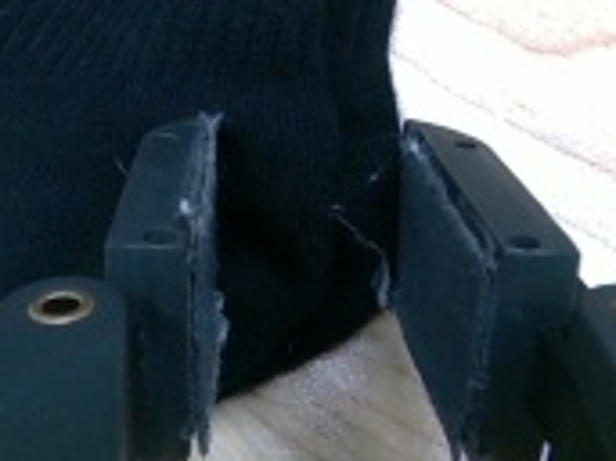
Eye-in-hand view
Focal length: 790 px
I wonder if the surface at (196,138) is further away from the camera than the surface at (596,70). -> no
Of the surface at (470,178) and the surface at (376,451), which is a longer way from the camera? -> the surface at (376,451)
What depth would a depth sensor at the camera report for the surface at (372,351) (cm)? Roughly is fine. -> 10 cm
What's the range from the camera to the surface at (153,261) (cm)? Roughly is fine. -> 7 cm
